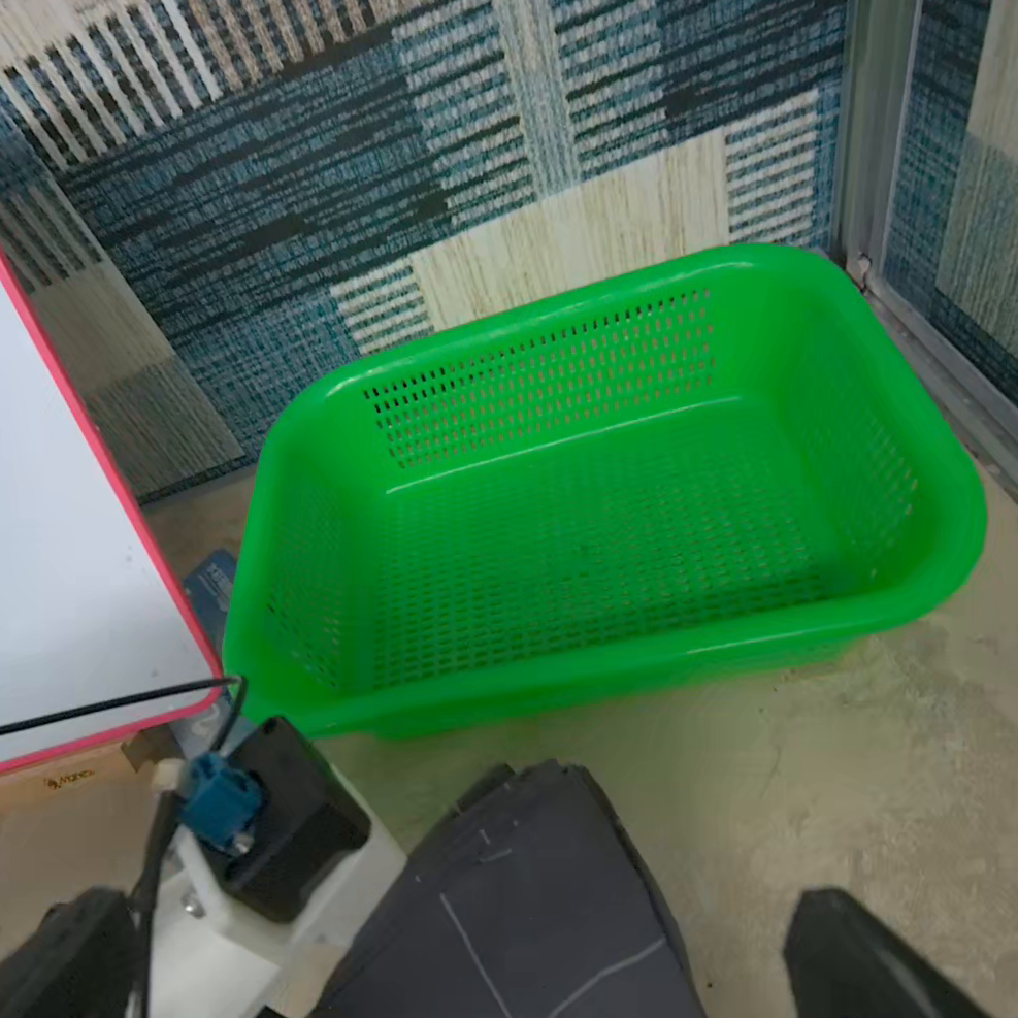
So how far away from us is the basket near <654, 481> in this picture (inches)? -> 19.0 in, roughly.
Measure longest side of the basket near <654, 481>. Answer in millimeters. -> Roughly 376 mm at its longest.
